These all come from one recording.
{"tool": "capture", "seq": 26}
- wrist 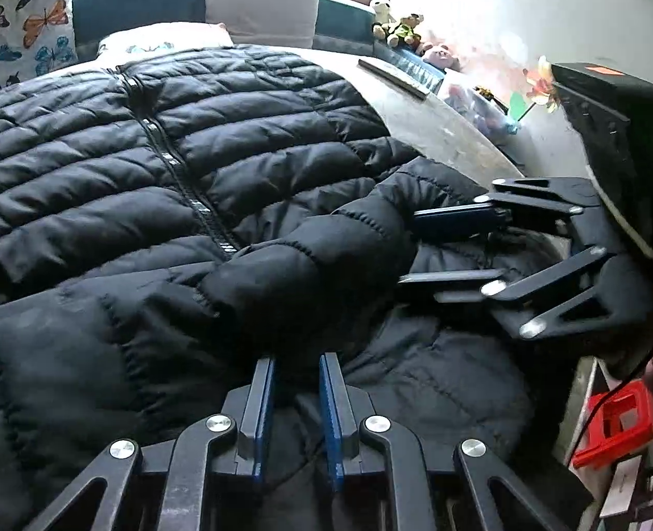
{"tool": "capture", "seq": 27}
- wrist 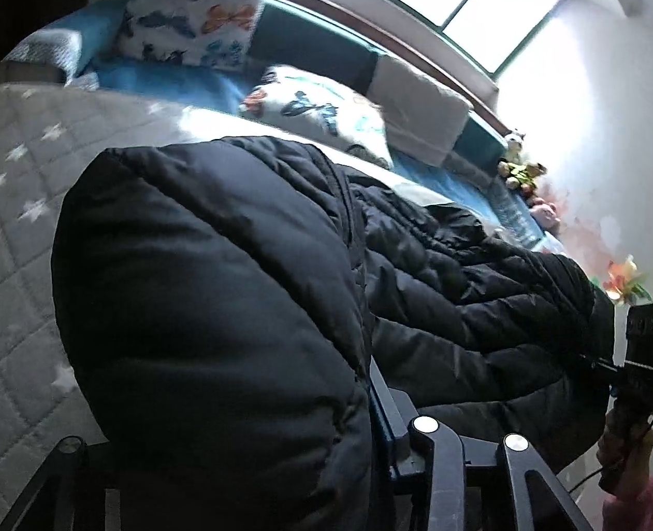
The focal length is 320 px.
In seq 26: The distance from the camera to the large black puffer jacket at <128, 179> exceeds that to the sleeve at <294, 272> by 1.0 inches.
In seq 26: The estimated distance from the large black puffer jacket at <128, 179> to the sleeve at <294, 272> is 4.5 inches.
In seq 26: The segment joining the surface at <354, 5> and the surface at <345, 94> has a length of 76.4 inches.
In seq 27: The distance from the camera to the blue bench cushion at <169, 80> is 35.2 inches.
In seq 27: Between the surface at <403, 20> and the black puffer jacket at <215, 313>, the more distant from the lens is the surface at <403, 20>.
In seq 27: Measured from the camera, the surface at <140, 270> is 2.5 inches away.
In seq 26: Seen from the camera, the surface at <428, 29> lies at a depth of 62.6 inches.
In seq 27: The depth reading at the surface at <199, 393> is 2.2 inches.
